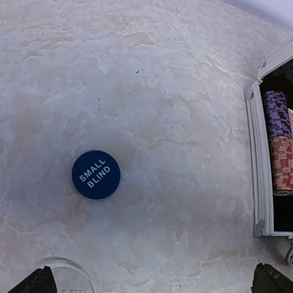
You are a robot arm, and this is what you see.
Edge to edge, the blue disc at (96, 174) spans 4.8 centimetres.
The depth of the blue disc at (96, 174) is 23.2 centimetres.
